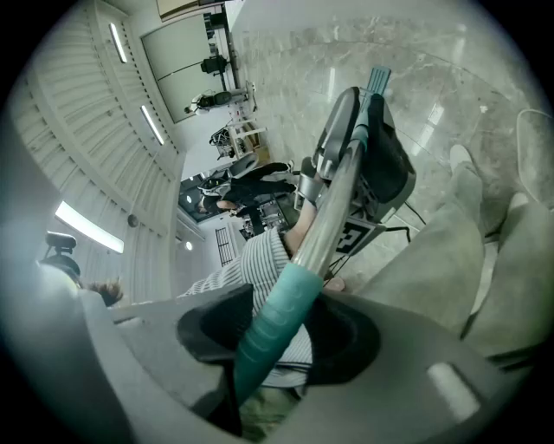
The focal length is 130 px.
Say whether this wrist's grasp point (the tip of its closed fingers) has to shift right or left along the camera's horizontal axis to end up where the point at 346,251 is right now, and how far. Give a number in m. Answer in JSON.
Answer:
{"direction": "right", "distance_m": 0.085}

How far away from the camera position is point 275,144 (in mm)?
2159

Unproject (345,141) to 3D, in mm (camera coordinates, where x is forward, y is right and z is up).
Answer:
(119, 73, 85)

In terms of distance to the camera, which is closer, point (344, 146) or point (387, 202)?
point (387, 202)

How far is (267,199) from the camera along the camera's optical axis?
254.2cm

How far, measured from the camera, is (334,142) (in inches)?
4.85

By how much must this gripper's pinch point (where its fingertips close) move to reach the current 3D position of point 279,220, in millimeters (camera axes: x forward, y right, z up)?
(2151, 23, 58)

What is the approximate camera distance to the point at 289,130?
1480 mm

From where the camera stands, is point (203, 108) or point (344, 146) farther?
point (203, 108)

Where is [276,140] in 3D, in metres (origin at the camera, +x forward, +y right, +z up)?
(2.066, -0.029, 1.391)

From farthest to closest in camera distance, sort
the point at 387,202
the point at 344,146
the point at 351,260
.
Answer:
the point at 351,260, the point at 344,146, the point at 387,202

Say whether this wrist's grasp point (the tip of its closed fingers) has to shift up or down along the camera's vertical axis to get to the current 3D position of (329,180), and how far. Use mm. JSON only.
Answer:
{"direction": "up", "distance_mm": 102}

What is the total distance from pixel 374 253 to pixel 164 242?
3.439 meters

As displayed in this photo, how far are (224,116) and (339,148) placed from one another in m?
5.250

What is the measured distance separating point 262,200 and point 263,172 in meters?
0.947

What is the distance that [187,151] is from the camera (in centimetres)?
398.3

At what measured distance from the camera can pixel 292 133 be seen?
1.463 m

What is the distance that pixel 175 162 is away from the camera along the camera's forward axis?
3562mm

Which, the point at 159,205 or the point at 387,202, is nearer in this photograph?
the point at 387,202

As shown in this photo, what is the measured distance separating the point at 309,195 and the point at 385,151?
0.094 meters

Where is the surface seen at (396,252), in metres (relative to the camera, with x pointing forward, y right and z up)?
(0.668, 0.766, -0.207)

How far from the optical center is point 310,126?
1066 millimetres

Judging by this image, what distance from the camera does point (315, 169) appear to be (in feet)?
0.531

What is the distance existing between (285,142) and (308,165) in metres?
1.947

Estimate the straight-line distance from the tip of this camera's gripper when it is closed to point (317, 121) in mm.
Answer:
1289

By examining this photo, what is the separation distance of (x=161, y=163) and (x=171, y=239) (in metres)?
2.198

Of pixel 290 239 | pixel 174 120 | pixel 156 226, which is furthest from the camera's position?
pixel 174 120
